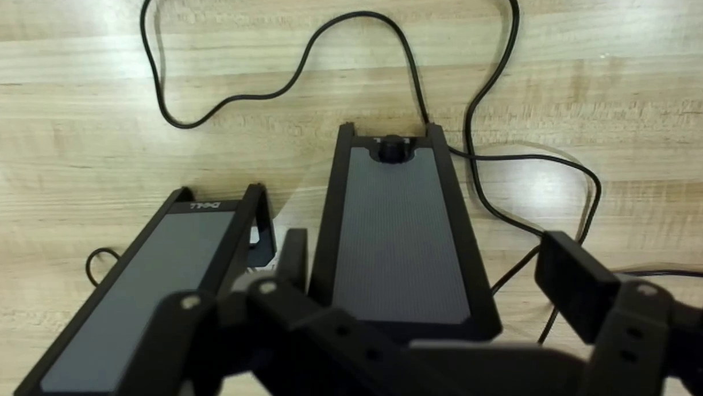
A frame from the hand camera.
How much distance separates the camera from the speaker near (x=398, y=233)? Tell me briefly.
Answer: Around 6.9 in.
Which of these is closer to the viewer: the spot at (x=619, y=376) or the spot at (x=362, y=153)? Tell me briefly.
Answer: The spot at (x=619, y=376), I think.
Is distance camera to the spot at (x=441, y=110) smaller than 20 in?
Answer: yes
